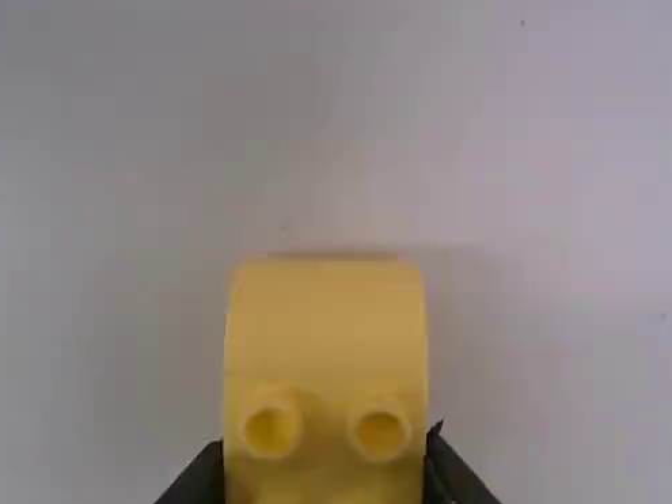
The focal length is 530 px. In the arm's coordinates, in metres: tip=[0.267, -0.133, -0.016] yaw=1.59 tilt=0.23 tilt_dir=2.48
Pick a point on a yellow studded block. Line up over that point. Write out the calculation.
Yellow studded block: pixel (327, 353)
Where the gripper would land: (325, 468)
Gap right in the image ≈ -0.001 m
Gap up in the image ≈ 0.024 m
Image right, in the arm's axes = (cos(yaw), sin(yaw)) = (cos(1.59), sin(1.59)) = (-0.019, 1.000)
Image up, in the arm's axes = (-sin(yaw), cos(yaw)) = (-1.000, -0.019)
Move = gap right · image right + gap up · image up = -0.001 · (-0.019, 1.000) + 0.024 · (-1.000, -0.019) = (-0.024, -0.001) m
Target = tip + move = (0.267, -0.133) + (-0.024, -0.001) = (0.243, -0.134) m
Length of the move = √((-0.024)² + (-0.001)²) = 0.024 m
Already lined up (within 0.02 m)? 0.024 ≥ 0.02, so no
